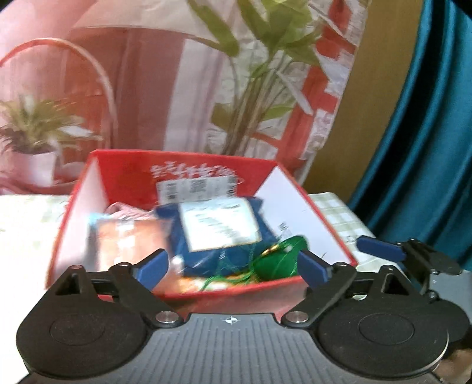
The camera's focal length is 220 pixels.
1. For grasp planning: is the width of the white label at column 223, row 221 more than 20 cm?
No
2. Imagine someone sliding the red box at column 125, row 176 over to the white label. Right or left, in the image?
Right
